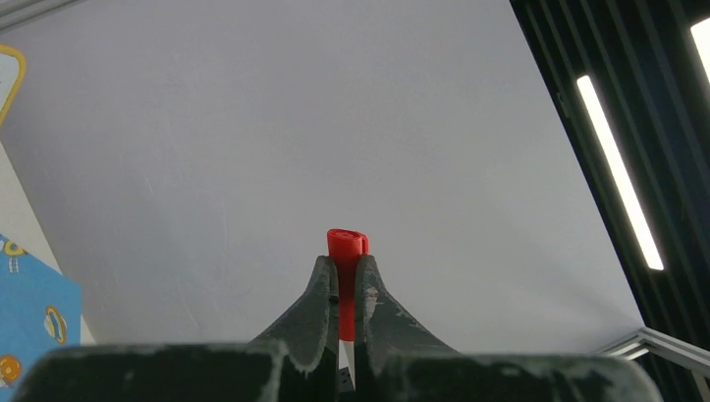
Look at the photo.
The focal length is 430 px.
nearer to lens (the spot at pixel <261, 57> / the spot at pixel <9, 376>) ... The spot at pixel <9, 376>
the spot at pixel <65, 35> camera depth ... 76.9 centimeters
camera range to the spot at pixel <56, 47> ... 76.8 centimeters
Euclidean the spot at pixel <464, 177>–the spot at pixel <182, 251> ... 54.7 centimeters
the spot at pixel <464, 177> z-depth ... 81.7 centimeters
